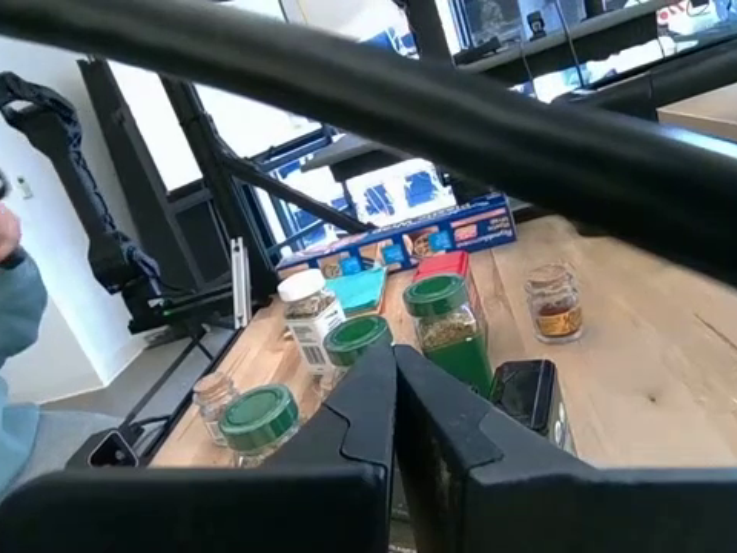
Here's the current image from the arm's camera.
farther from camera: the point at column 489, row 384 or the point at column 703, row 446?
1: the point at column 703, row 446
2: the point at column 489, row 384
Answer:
2
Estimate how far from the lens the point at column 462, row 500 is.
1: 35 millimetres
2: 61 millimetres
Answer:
2
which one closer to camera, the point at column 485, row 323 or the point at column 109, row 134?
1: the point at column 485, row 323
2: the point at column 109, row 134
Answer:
1
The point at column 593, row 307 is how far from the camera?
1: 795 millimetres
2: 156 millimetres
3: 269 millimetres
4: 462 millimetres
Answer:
4
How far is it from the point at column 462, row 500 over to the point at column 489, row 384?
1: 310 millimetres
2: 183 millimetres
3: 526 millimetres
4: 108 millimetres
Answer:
1
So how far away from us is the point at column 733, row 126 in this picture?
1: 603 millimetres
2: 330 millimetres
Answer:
2
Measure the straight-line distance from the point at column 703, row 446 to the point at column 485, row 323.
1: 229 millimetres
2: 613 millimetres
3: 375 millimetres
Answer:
1
